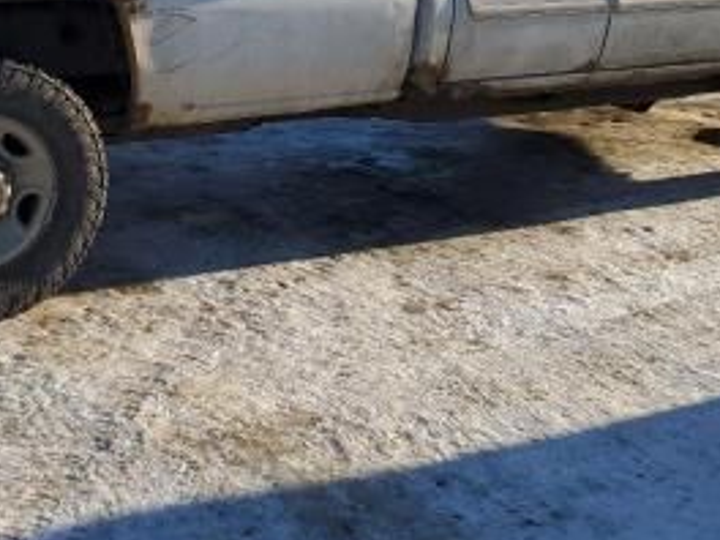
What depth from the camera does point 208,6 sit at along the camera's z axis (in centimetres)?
386

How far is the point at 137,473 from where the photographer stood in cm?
303

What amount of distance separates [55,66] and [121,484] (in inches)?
62.9

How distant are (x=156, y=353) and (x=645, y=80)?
2479mm

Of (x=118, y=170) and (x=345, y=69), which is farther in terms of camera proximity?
(x=118, y=170)

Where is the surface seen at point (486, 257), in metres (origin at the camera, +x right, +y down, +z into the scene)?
(0.45, -0.05, 4.71)

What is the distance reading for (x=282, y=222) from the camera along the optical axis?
501cm

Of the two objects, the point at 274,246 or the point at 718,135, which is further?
the point at 718,135

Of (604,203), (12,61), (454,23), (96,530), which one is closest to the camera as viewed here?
(96,530)

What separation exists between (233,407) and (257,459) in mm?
293

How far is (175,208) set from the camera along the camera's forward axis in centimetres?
512

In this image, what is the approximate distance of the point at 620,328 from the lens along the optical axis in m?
4.12

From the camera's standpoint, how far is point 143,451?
10.3ft

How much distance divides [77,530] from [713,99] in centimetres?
597

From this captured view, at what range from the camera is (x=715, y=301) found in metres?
4.39

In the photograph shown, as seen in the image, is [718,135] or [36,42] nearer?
[36,42]

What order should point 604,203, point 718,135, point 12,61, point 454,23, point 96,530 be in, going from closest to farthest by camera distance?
point 96,530
point 12,61
point 454,23
point 604,203
point 718,135

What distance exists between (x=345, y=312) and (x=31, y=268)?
39.0 inches

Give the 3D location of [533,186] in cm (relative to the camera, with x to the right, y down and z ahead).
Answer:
(74, -36, 568)

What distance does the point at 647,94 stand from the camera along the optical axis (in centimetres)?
536

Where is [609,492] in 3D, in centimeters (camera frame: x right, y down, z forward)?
(56, 50, 311)

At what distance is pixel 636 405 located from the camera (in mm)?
3576

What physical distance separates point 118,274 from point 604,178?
2460mm
